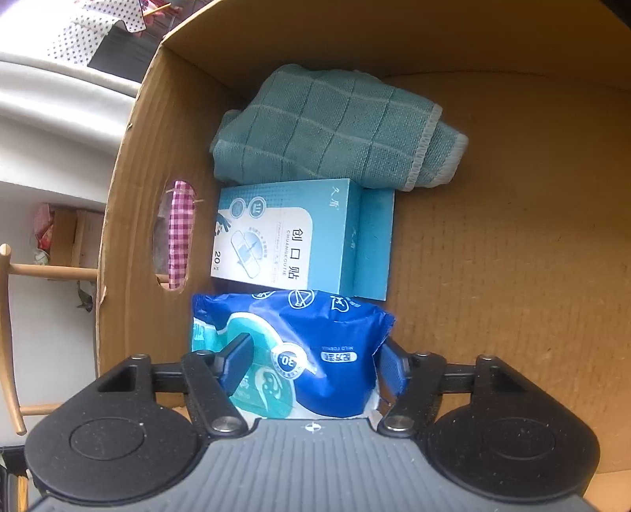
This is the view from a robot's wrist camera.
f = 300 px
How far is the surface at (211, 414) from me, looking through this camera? 6.4cm
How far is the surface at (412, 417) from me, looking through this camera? 6.5cm
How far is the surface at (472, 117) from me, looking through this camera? 15.9cm
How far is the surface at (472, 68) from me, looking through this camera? 14.9cm
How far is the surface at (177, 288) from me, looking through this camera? 18.7cm
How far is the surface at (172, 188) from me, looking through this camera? 17.8cm
